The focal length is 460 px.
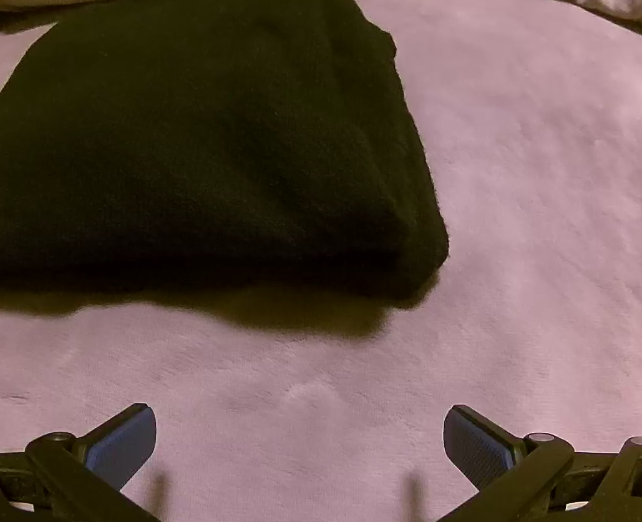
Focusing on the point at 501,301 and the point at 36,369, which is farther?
the point at 501,301

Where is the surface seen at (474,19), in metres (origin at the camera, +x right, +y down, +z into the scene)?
(0.162, -0.256, 0.428)

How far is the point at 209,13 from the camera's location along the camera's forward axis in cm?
28.3

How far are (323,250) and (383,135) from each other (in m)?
0.080

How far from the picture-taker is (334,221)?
0.188 metres

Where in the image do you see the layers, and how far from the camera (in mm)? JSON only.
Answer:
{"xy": [386, 84], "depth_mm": 264}

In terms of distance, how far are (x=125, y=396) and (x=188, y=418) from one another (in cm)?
3.2

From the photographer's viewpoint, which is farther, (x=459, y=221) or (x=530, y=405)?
(x=459, y=221)

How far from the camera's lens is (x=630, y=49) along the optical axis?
0.425 m

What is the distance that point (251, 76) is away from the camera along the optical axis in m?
0.227

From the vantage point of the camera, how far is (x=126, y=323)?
214 millimetres

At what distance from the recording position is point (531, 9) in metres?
0.459

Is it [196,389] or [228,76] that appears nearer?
[196,389]

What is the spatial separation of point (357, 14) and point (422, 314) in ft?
0.731

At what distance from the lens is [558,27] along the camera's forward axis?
436 millimetres

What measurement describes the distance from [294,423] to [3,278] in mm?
185

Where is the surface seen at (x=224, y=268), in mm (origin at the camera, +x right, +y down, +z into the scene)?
(-48, 4, 232)

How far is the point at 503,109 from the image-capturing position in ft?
1.103
